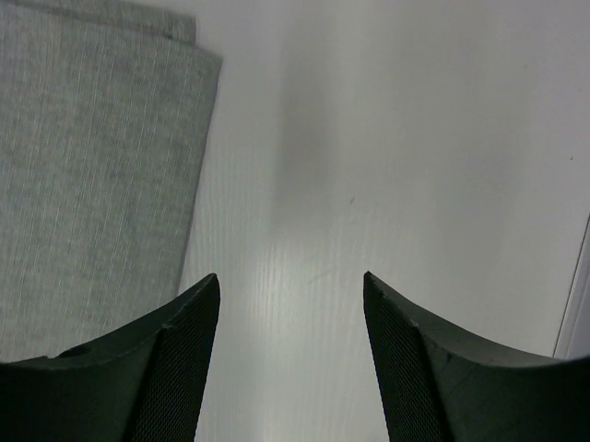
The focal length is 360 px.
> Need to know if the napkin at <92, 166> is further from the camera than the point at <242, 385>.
No.
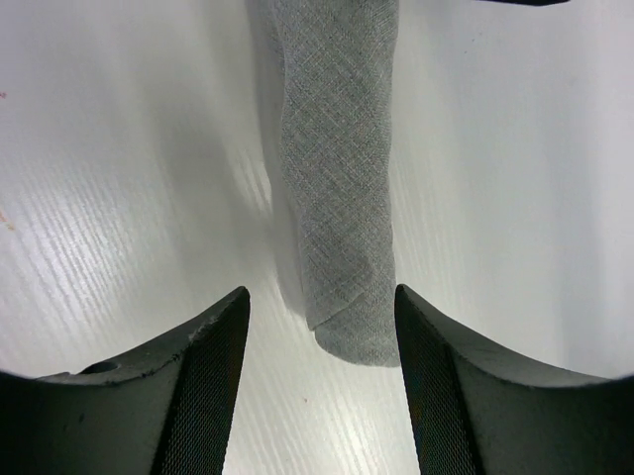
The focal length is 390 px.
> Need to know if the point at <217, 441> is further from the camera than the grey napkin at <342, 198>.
No.
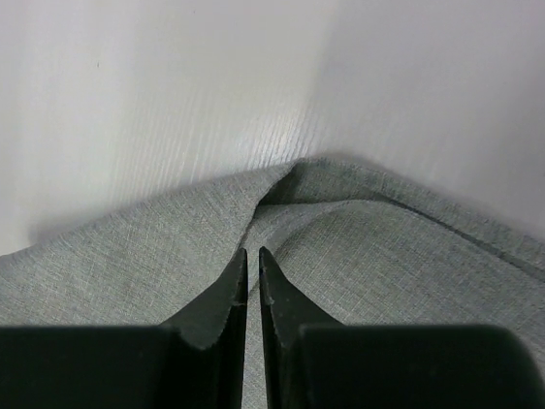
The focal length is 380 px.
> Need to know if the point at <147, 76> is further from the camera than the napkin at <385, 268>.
Yes.
